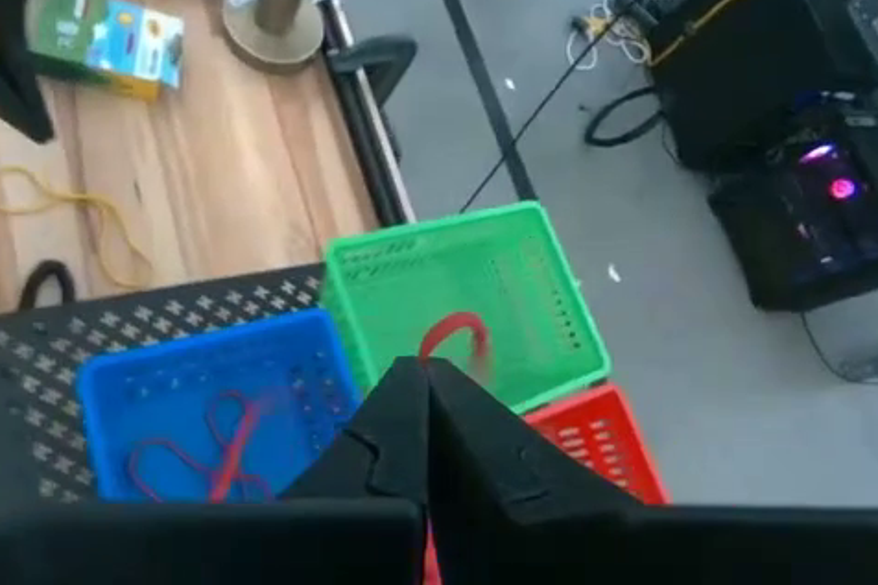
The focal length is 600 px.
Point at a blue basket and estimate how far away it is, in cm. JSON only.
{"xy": [222, 412], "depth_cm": 30.2}
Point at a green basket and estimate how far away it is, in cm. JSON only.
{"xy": [480, 303], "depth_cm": 40.0}
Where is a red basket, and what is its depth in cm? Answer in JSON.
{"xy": [598, 451], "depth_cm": 35.6}
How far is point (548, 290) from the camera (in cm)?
37.0
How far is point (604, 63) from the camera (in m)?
2.27
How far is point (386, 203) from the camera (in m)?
0.55
